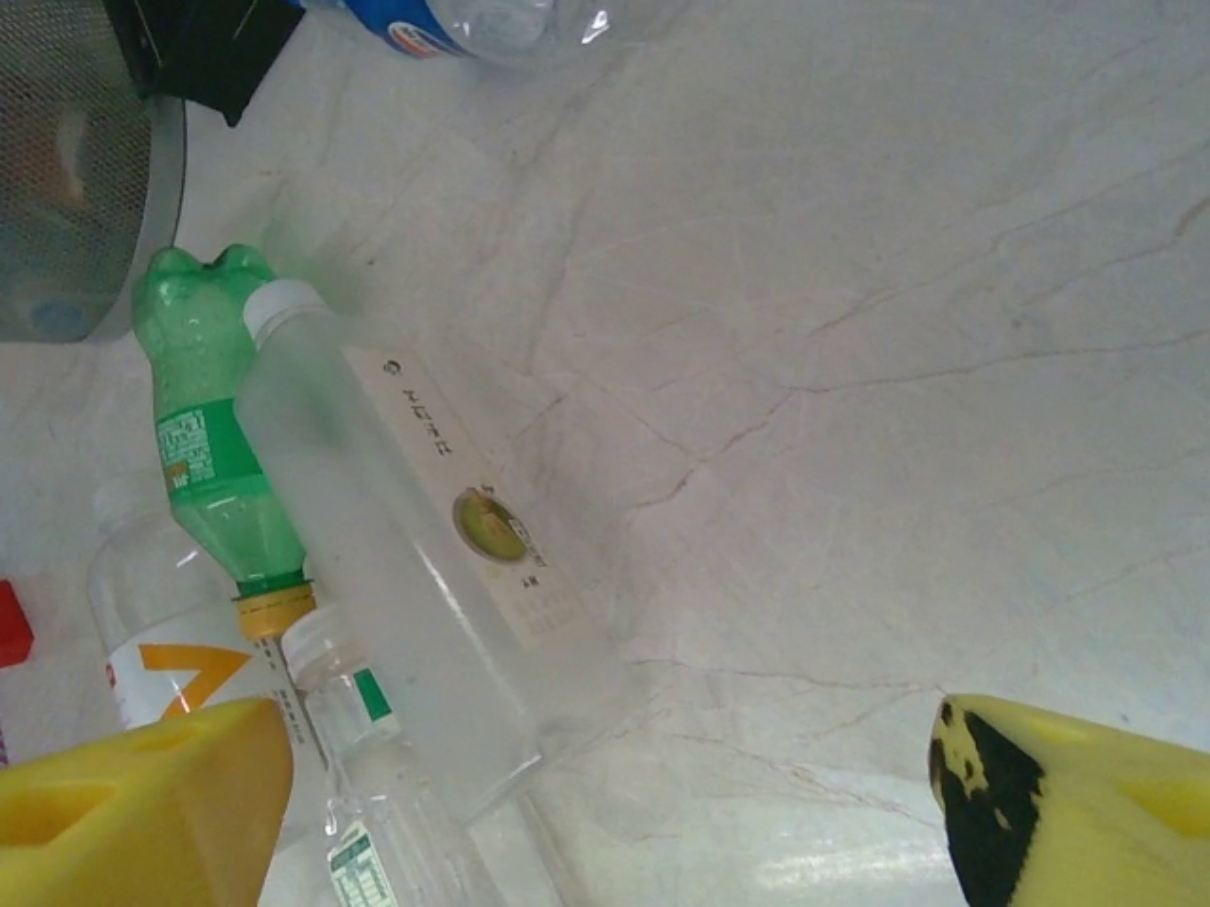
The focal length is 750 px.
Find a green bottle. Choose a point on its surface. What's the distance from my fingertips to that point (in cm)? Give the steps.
Where the fingertips would meet: pixel (607, 736), depth ≈ 9.3 cm
Green bottle: pixel (191, 331), depth ≈ 29.0 cm
Forward = object depth - fingertip depth = 29.0 - 9.3 = 19.7 cm
Right of the fingertips ≈ -16.0 cm
Down from the fingertips ≈ -8.4 cm
Total distance = √(forward² + right² + down²) = √(19.7² + (-16.0)² + (-8.4)²) = 26.7 cm
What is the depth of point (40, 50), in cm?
32.8
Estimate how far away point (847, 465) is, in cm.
20.0
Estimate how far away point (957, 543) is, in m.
0.19
